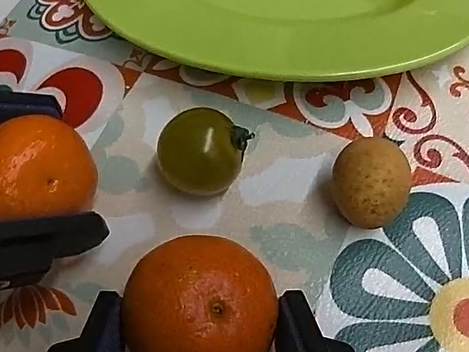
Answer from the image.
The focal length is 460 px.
- the green tomato at (x=199, y=149) real width: 2.8 cm
- range to the big orange at (x=199, y=300): 10.0 cm
